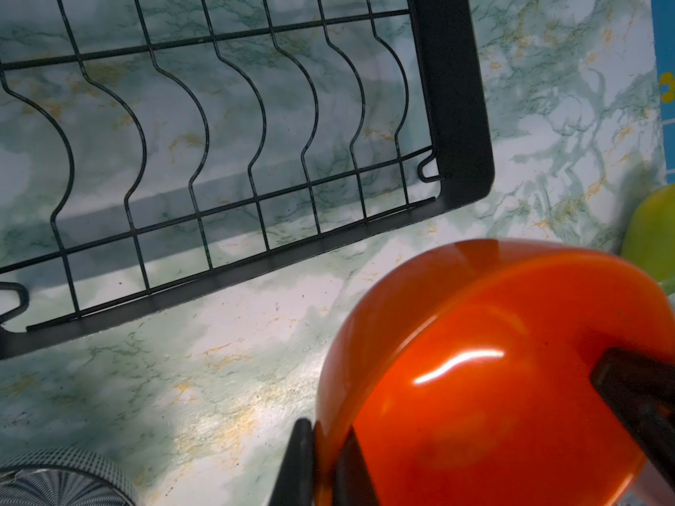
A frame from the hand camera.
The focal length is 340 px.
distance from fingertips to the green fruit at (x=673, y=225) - 0.42 meters
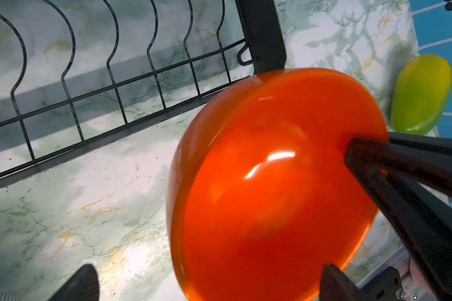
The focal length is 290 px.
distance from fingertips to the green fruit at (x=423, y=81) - 0.42 meters
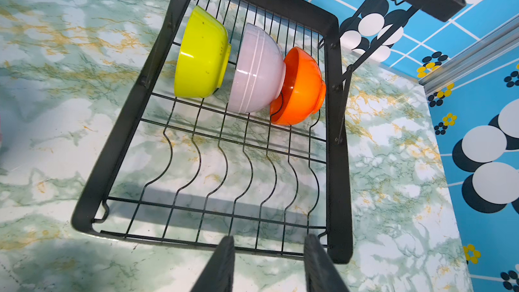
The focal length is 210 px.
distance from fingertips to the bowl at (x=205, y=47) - 0.22 meters
